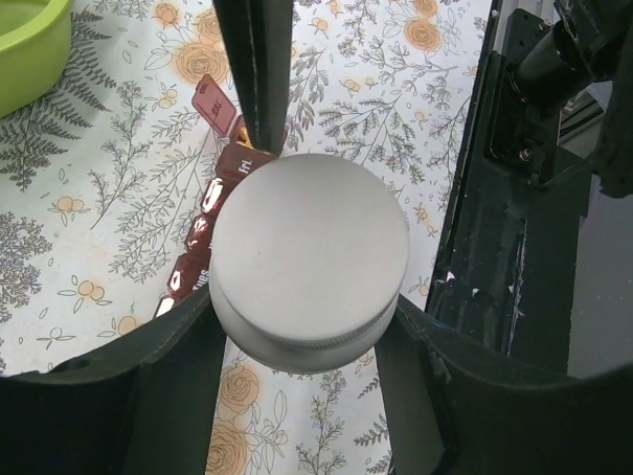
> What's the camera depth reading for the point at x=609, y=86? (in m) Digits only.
0.460
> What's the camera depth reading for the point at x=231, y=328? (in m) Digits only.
0.099
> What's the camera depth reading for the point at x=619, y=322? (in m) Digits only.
0.365
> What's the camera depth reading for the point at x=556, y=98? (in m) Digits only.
0.388
